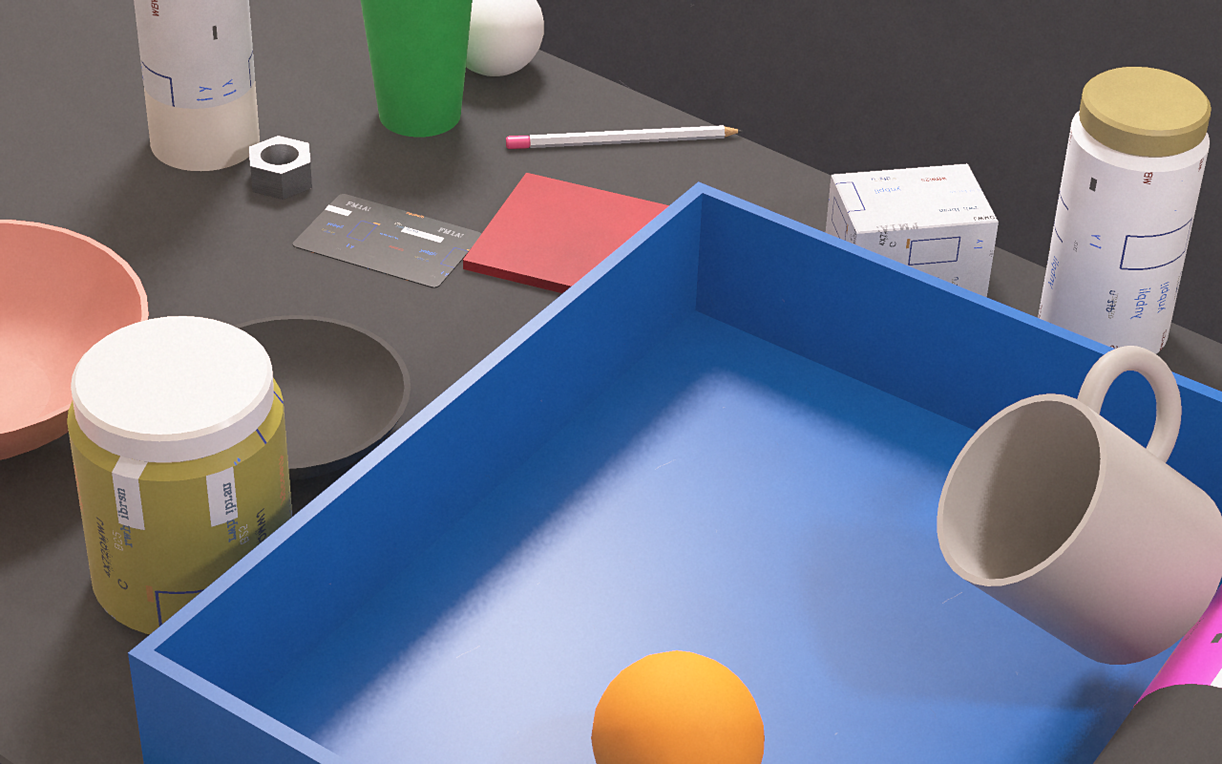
The range from the camera to the jar at pixel (175, 461) is 95.6 centimeters.
The estimated depth of the pencil at pixel (619, 137) from the camera is 132.7 centimeters.
The actual distance between the mug at pixel (1124, 538) and the pencil at pixel (619, 137) is close to 49.3 centimeters.
